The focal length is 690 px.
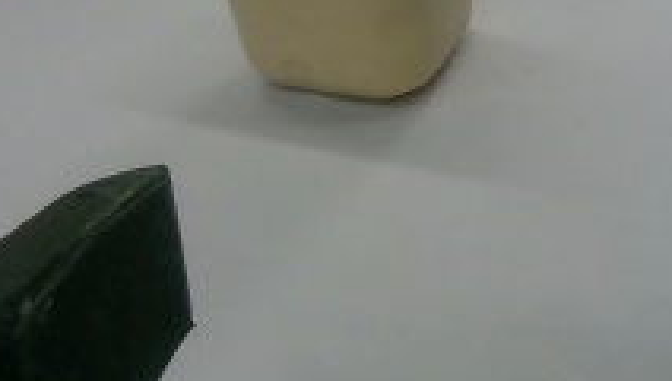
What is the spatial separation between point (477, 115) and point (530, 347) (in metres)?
0.113

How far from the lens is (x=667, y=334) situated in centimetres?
17.2

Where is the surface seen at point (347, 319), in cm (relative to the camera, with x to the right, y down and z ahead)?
(0.4, 3.7, 19.8)

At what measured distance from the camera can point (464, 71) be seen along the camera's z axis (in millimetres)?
293

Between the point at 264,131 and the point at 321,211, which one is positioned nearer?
the point at 321,211

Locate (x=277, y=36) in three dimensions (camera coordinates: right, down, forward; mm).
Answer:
(-21, -60, 278)

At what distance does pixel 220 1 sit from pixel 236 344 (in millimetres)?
234

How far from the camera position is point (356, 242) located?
0.728 feet

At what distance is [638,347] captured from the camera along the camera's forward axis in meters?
0.170

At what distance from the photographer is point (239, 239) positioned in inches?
9.16

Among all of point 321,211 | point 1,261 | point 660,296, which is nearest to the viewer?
point 1,261

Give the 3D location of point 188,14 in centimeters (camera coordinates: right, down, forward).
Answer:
(-7.3, -9.0, 37.4)

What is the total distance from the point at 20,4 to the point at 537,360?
357mm

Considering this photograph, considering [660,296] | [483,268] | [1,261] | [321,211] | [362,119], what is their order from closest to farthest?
1. [1,261]
2. [660,296]
3. [483,268]
4. [321,211]
5. [362,119]

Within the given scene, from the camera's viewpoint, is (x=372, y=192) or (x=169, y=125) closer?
(x=372, y=192)

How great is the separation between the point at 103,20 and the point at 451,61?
189 millimetres

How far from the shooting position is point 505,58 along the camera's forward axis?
29.6 cm

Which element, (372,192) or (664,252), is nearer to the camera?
(664,252)

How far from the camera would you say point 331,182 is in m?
0.248

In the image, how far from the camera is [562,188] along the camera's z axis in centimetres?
22.4

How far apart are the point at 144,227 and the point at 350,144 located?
17.8 centimetres

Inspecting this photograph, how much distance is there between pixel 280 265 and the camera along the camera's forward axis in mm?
220

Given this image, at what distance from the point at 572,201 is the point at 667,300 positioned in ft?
0.162
